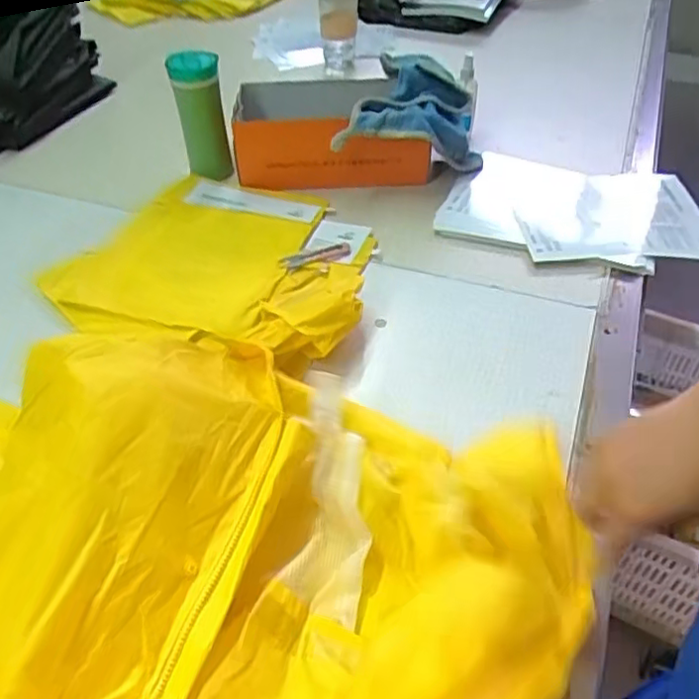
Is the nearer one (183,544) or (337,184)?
(183,544)

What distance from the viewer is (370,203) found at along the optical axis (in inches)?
38.70

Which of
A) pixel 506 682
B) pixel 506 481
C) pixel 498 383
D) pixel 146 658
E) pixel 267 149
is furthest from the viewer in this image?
pixel 267 149

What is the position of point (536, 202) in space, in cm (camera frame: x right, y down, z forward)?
(36.3, -28.6, 122.2)

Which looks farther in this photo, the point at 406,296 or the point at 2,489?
the point at 406,296

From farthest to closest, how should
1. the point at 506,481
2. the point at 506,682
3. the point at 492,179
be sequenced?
the point at 492,179 > the point at 506,481 > the point at 506,682

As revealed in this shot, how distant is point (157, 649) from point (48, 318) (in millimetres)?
498

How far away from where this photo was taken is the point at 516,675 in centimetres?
39.2

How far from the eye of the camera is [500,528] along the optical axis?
47.5cm

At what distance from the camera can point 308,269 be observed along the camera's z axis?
0.838 metres

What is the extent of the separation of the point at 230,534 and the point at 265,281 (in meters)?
0.383

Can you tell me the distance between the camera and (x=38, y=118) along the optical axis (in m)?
1.105

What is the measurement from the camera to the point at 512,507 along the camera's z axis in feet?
1.621

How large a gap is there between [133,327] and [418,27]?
1.109 meters

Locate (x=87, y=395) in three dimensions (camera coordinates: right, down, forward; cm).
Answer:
(-19.8, 3.5, 47.5)

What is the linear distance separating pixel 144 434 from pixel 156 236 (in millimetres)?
472

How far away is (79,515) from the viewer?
0.428 metres

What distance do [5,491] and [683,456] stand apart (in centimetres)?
48.7

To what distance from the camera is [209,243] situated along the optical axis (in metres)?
0.854

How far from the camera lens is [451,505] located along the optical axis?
0.471 m

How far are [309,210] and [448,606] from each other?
0.649m

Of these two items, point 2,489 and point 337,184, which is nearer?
point 2,489

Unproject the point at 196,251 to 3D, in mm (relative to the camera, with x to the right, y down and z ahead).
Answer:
(-206, -132, 847)
